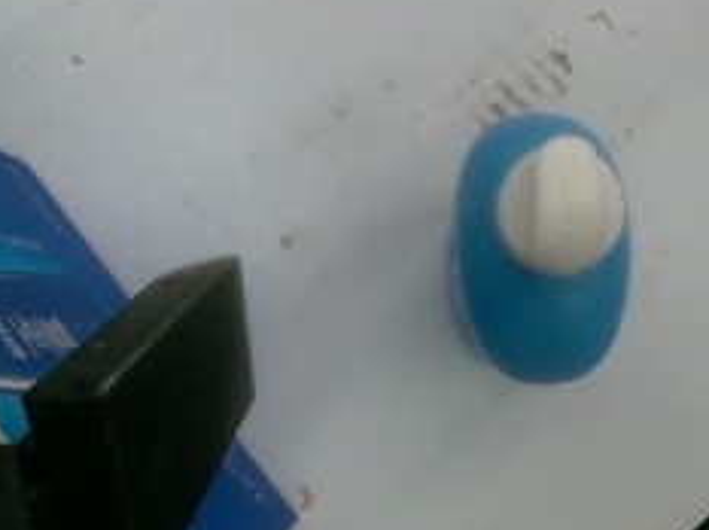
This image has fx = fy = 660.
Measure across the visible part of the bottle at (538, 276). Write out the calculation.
True size ≈ 8.1 cm
Opposite edges: (538, 114), (538, 382)
Size in pixels = 382 − 114 = 268 px
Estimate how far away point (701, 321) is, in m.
0.353
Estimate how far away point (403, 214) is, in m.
0.356
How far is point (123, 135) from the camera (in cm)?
35.7
